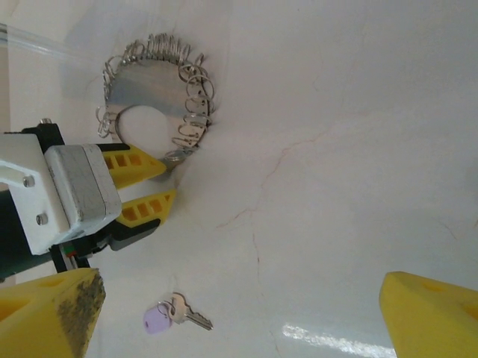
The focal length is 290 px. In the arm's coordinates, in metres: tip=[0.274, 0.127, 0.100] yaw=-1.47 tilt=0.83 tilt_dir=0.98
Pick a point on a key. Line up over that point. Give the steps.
Key: pixel (173, 317)
Spot straight below the gripper: (346, 242)
Gap right in the image ≈ -0.155 m
Gap up in the image ≈ -0.087 m
Image right, in the arm's axes = (cos(yaw), sin(yaw)) = (cos(-1.47), sin(-1.47)) = (0.101, -0.995)
Image up, in the arm's axes = (-sin(yaw), cos(yaw)) = (0.995, 0.101)
Move = gap right × image right + gap up × image up = -0.155 × (0.101, -0.995) + (-0.087) × (0.995, 0.101) = (-0.102, 0.145) m
Goal = tip + move = (0.274, 0.127) + (-0.102, 0.145) = (0.172, 0.272) m
Distance to move = √((-0.102)² + 0.145²) = 0.177 m
Already lined up (within 0.02 m)? 0.177 ≥ 0.02, so no
